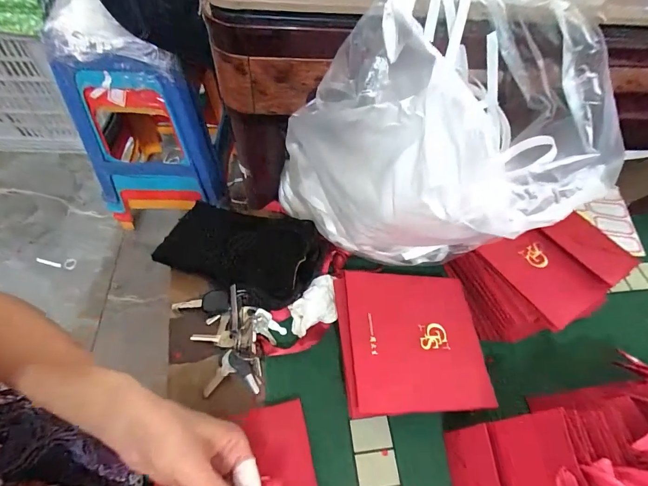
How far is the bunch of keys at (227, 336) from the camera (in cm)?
40.4
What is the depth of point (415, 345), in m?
0.359
